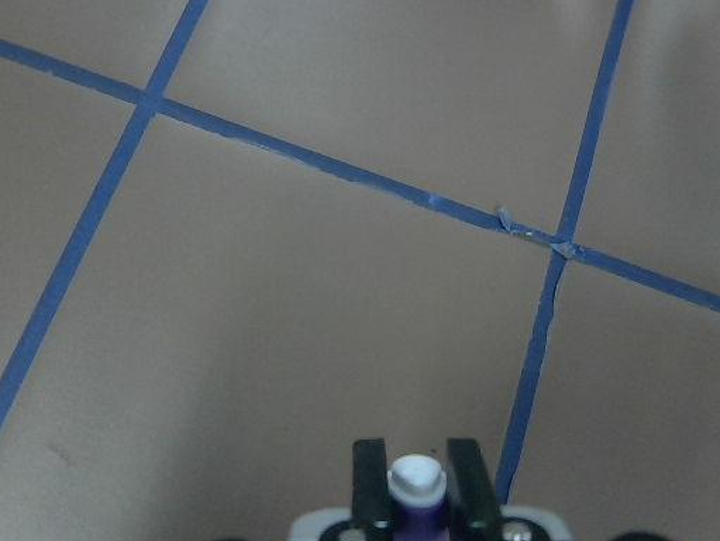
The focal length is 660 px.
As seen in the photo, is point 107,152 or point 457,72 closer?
point 107,152

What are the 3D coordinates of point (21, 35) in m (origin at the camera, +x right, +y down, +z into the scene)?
(-0.181, -0.126, 0.351)

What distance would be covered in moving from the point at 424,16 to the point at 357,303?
0.573 ft

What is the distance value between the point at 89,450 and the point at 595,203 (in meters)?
0.293

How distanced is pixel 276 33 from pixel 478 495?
1.005 feet

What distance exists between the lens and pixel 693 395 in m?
0.355

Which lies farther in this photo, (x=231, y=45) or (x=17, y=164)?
(x=231, y=45)

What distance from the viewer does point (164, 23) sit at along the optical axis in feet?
1.185

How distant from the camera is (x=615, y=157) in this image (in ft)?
1.236

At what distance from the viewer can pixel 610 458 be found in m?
0.343

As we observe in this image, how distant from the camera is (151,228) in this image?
0.340 metres

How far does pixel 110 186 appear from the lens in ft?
1.120

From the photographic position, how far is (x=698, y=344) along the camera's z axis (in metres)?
0.361

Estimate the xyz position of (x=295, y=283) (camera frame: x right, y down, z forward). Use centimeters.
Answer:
(-3.3, 0.7, 34.2)

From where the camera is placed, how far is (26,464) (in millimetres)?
312

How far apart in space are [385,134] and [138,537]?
9.29 inches

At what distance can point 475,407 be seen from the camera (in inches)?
13.40

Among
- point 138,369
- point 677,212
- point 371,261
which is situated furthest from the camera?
point 677,212

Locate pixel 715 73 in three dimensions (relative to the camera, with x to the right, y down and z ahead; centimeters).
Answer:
(21.8, -12.1, 39.5)

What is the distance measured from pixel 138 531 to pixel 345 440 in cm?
10.4

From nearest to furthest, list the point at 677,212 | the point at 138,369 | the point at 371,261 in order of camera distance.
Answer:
the point at 138,369 → the point at 371,261 → the point at 677,212

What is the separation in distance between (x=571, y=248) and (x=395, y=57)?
5.79 inches

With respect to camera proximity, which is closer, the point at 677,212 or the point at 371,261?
the point at 371,261
